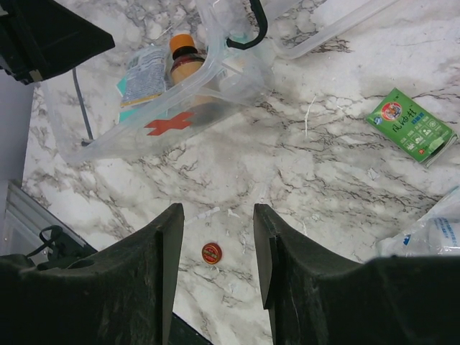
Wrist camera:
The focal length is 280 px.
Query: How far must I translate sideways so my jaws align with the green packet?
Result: 15.2 centimeters to the right, approximately.
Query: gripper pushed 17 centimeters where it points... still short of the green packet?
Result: No
